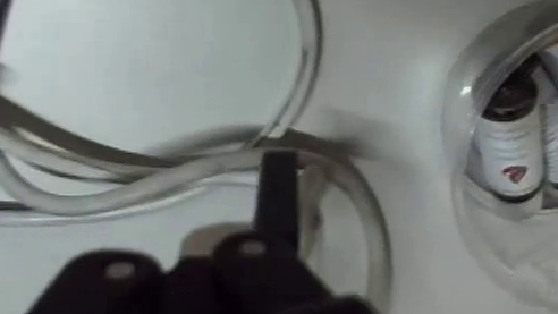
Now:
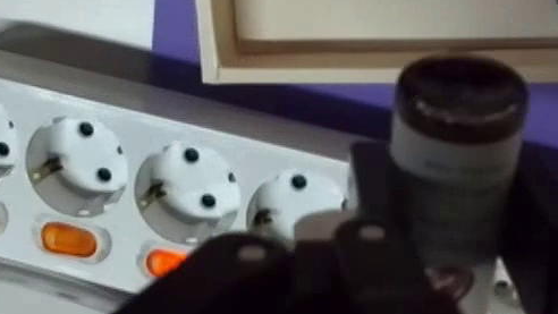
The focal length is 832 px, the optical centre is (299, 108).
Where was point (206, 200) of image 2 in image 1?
out of view
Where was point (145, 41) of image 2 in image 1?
out of view
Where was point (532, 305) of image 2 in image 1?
on the gripper
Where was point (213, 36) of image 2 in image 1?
out of view
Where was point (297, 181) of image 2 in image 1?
out of view
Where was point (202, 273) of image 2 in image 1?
on the gripper
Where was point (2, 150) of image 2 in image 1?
out of view
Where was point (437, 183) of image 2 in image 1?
moved
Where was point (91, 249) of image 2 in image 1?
out of view
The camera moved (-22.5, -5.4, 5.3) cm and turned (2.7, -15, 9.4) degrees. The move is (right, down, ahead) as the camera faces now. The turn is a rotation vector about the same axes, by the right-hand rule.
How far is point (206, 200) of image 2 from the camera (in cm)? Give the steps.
Same point in image 1: out of view, so can't triangulate
Depth ≈ 31.7 cm
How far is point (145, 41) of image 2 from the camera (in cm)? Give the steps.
Same point in image 1: out of view, so can't triangulate
Depth ≈ 33.0 cm
